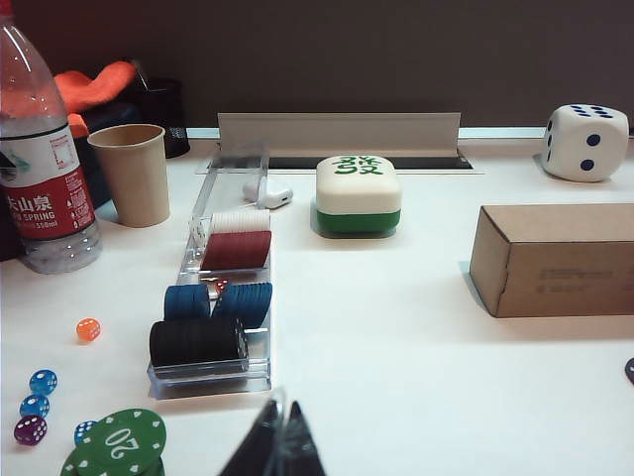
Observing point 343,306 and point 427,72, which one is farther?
point 427,72

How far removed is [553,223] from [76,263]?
40.6 centimetres

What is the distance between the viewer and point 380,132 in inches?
26.87

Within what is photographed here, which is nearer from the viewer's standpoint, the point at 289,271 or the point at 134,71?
the point at 289,271

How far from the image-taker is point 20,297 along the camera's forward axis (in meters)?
0.379

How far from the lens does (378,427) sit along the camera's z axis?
26.7cm

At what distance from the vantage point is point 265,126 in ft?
2.240

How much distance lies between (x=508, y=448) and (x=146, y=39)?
68.0 cm

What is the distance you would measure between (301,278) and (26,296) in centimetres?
23.2

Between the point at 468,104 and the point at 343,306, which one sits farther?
the point at 468,104

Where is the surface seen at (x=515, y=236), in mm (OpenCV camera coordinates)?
(139, -2, 329)

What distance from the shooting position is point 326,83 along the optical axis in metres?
0.688

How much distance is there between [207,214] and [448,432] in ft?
1.138

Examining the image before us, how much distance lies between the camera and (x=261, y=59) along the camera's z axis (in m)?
0.670

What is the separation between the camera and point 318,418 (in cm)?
27.3

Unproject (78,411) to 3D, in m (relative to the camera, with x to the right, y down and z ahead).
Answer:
(-0.152, 0.106, 0.279)

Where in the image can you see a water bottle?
[40,164]

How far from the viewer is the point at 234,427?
267 mm
